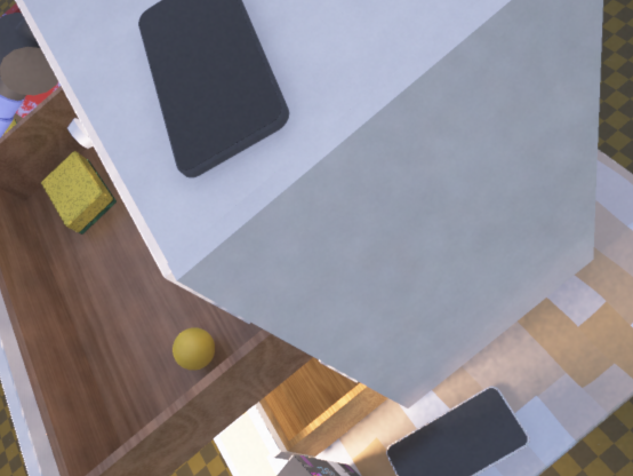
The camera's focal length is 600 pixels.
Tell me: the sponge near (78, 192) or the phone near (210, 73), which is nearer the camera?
phone
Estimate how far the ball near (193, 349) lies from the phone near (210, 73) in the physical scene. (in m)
0.282
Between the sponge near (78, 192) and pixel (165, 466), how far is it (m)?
0.341
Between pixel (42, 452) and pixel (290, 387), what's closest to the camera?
pixel (42, 452)
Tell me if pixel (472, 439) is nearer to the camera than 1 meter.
Yes
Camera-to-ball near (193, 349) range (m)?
0.556
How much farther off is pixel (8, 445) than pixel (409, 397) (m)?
1.036
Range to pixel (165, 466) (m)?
0.542
